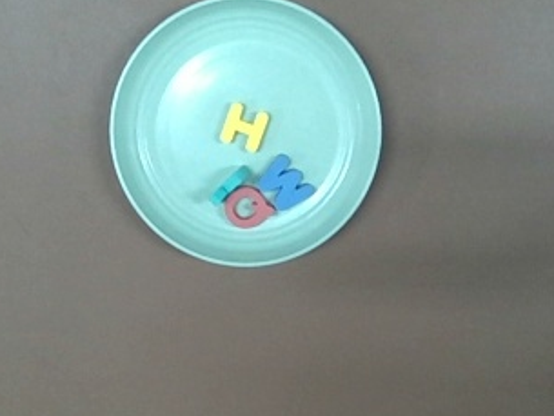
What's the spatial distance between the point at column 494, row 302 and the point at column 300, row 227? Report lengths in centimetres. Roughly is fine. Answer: 17cm.
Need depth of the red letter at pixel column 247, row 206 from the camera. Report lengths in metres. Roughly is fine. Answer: 0.55m.
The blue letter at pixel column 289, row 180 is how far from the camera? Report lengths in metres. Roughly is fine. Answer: 0.54m.
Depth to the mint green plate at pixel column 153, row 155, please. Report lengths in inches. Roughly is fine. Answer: 21in.
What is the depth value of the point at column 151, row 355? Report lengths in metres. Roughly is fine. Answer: 0.58m.
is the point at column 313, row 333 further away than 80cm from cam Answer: Nope.
